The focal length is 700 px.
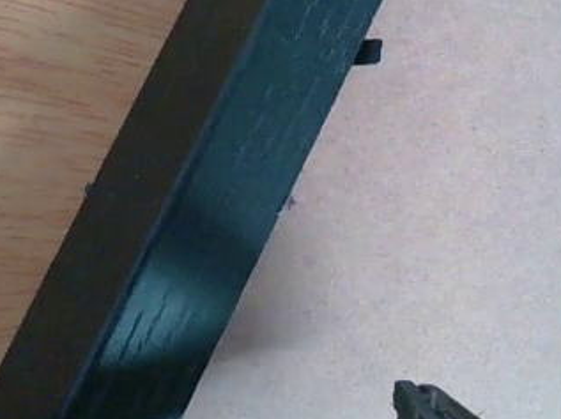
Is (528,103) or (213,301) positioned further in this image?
(528,103)

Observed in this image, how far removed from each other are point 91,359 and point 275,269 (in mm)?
47

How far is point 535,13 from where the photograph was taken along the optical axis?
6.11 inches

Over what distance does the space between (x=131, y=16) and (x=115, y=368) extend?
0.056m

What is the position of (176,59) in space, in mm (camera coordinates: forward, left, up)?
(108, 17, 24)

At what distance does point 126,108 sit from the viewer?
0.112m

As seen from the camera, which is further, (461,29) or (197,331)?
(461,29)

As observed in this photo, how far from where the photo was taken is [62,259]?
105mm

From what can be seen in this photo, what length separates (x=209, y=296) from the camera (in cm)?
9.9

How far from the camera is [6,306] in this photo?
0.105 metres

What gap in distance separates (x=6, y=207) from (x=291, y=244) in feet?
0.172

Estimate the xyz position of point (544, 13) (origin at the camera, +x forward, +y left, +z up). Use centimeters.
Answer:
(15.7, -5.7, 4.3)

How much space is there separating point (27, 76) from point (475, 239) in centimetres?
10.1

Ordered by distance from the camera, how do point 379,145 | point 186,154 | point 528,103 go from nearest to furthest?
point 186,154, point 379,145, point 528,103

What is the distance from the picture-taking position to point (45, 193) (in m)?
0.106

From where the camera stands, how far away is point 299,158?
0.104 metres

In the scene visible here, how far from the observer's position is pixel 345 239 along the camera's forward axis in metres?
0.137

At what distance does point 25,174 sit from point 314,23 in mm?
49

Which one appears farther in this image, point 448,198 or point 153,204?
point 448,198

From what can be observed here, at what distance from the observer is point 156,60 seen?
0.113m

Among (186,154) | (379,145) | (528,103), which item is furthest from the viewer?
(528,103)

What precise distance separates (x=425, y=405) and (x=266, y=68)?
49mm

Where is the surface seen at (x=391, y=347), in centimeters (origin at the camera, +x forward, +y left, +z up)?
(14.9, -2.2, -2.8)
